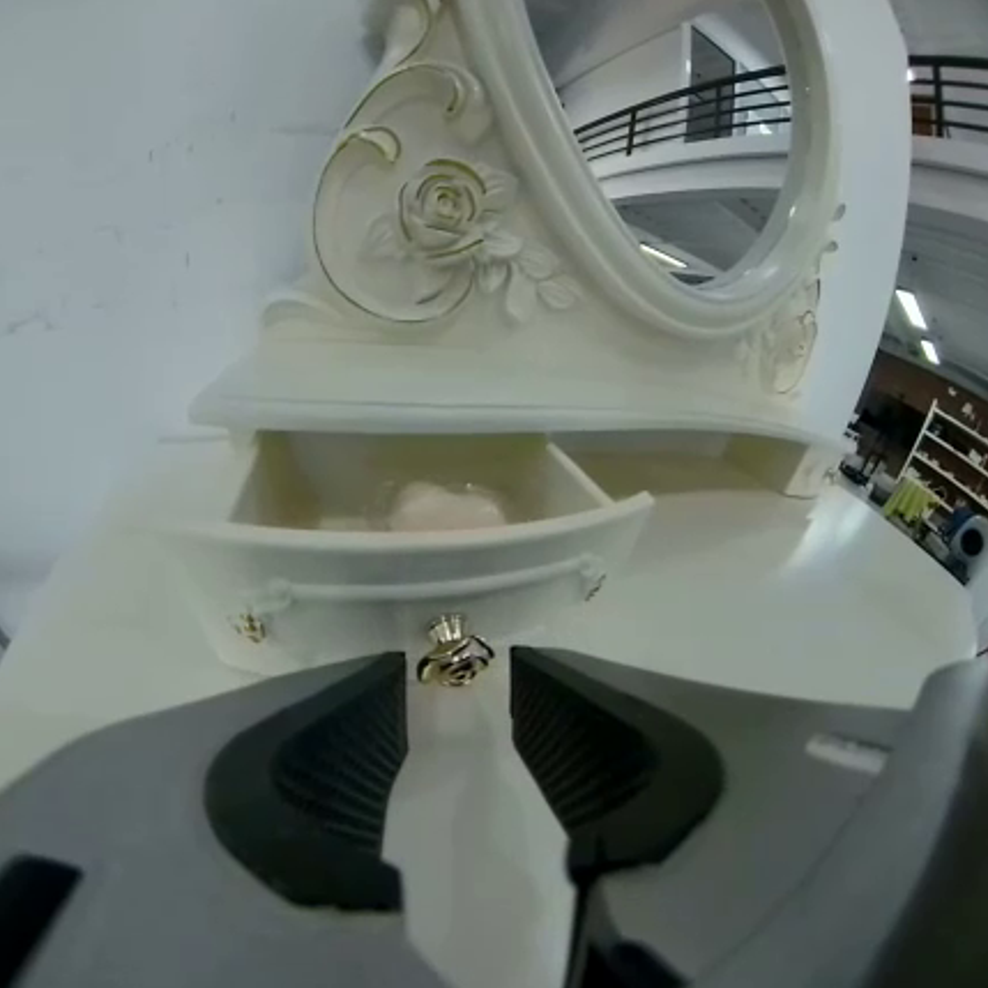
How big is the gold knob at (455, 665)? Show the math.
Real size ≈ 1.6 cm
Edges: (427, 637), (471, 681)
Size in the image = √((471 - 427)² + (681 - 637)²) = 62 px
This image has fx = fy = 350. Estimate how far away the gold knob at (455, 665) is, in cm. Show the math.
Depth = focal length · real size / size in the image = 350 · 1.6 / 62 = 9.0 cm
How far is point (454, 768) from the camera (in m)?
0.107
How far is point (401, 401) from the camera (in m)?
0.138
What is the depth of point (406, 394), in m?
0.147
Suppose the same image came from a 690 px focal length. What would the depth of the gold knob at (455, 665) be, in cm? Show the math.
Depth = focal length · real size / size in the image = 690 · 1.6 / 62 = 17.8 cm
